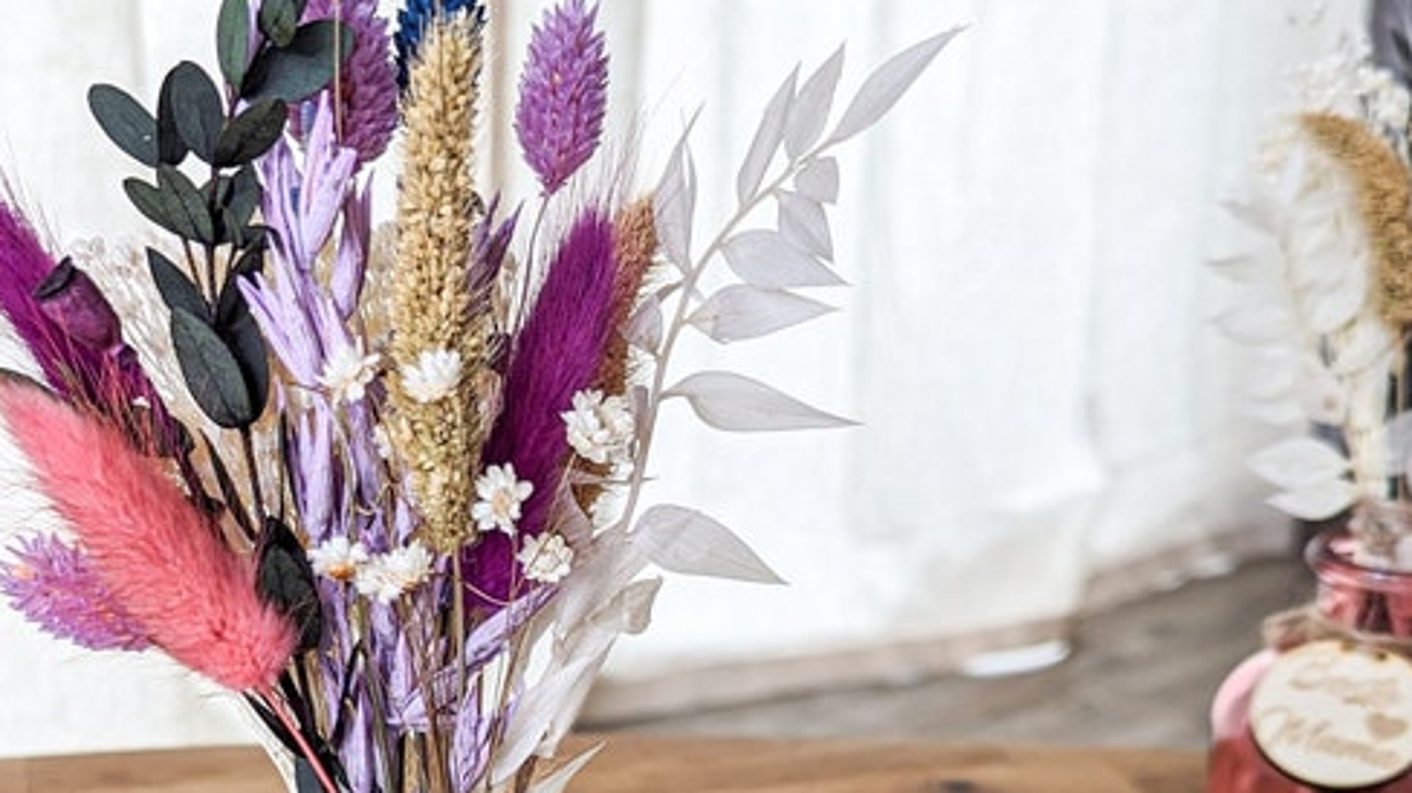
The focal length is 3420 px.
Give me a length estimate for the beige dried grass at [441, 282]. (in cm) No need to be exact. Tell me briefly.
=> Somewhere around 8 centimeters.
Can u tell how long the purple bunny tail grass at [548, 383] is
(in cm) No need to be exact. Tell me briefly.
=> 6 centimeters, roughly.
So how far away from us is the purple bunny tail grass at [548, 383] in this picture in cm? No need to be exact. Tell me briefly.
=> 52 centimeters from the camera.
